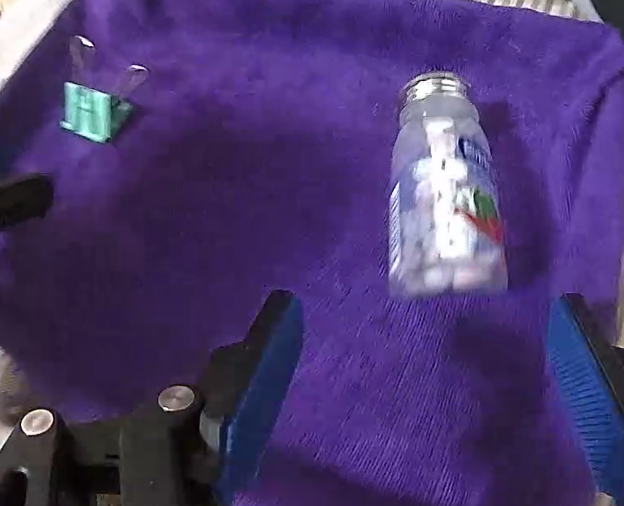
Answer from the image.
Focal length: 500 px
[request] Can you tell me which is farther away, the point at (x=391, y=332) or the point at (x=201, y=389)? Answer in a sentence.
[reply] The point at (x=391, y=332) is the farther one.
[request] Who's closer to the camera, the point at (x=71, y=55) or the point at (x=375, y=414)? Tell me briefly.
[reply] Should be the point at (x=375, y=414).
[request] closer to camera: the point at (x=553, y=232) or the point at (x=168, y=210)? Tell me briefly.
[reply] Closer: the point at (x=553, y=232)
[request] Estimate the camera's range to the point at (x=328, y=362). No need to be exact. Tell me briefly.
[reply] Looks like 176 mm.
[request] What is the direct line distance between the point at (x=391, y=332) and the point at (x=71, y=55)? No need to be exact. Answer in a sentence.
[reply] It's about 263 mm.
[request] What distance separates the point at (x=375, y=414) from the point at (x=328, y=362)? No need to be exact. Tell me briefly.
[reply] About 25 mm.
